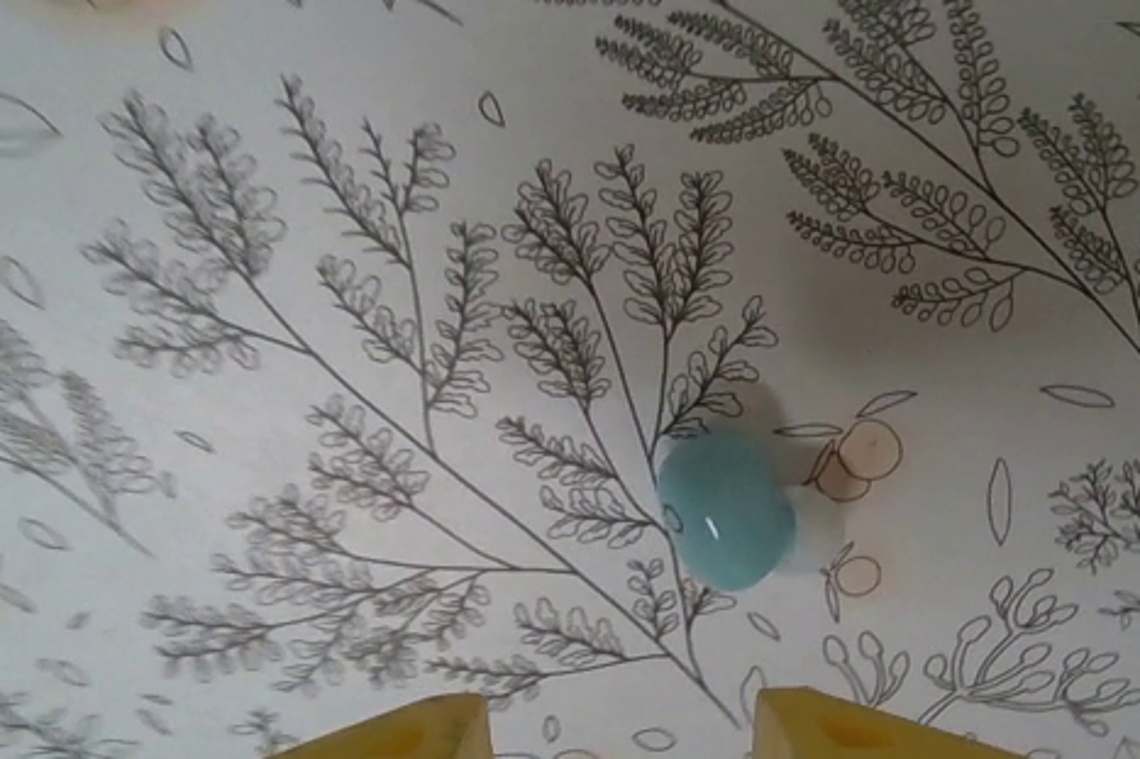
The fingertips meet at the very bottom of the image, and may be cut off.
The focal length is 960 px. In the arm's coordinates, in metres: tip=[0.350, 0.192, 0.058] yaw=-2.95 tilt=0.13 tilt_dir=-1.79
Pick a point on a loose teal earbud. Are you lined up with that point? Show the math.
Loose teal earbud: pixel (726, 511)
Where the gripper would land: (603, 523)
Error right in the image ≈ 0.016 m
Error up in the image ≈ 0.007 m
Image right, in the arm's axes = (cos(yaw), sin(yaw)) = (cos(-2.95), sin(-2.95)) = (-0.982, -0.190)
Image up, in the arm's axes = (-sin(yaw), cos(yaw)) = (0.190, -0.982)
Move = error right · image right + error up · image up = 0.016 · (-0.982, -0.190) + 0.007 · (0.190, -0.982) = (-0.014, -0.010) m
Goal = tip + move = (0.350, 0.192) + (-0.014, -0.010) = (0.336, 0.182) m
Distance to move = √((-0.014)² + (-0.010)²) = 0.017 m
Lined up (within 0.02 m)? 0.017 < 0.02, so yes
